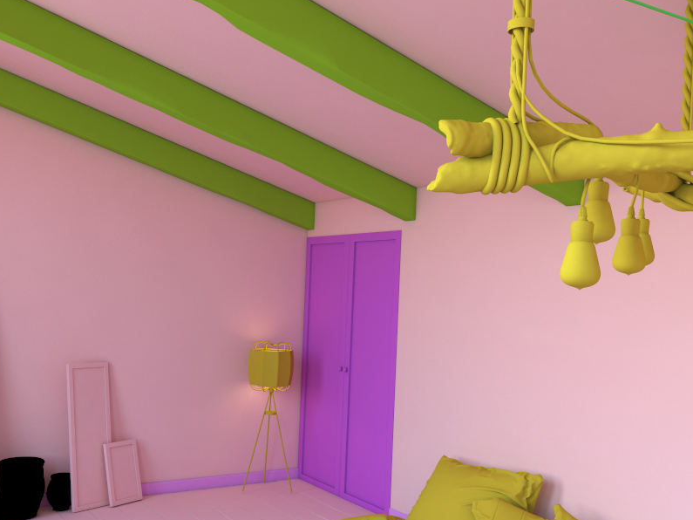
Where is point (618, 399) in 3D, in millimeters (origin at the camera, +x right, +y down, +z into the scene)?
(1719, 879, 4840)

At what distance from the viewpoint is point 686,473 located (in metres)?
4.41

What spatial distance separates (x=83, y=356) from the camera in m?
7.00

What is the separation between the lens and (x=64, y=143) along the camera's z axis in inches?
274

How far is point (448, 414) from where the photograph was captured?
619cm

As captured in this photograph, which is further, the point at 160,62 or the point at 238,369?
the point at 238,369

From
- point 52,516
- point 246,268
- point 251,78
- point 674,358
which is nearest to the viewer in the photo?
point 674,358

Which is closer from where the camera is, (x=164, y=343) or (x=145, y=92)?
(x=145, y=92)

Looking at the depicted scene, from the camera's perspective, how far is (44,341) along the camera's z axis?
682cm

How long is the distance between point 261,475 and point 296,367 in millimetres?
1177

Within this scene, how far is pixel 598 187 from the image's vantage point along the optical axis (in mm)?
2194

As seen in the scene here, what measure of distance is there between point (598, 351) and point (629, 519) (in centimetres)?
106

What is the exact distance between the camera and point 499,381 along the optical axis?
574 centimetres

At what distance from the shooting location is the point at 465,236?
6163mm

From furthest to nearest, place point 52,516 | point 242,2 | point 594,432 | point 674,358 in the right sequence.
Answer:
point 52,516 > point 594,432 > point 674,358 > point 242,2

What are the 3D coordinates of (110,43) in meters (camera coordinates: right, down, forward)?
(-1.60, -1.46, 5.33)

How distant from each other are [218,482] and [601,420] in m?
4.18

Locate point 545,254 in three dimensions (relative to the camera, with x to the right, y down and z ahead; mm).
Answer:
(1398, -39, 5436)

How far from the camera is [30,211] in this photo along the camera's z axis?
6785mm

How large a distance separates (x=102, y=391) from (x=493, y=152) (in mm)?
5827

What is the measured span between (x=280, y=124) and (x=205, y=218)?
197cm

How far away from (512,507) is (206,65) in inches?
141

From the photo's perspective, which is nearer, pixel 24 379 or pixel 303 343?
pixel 24 379
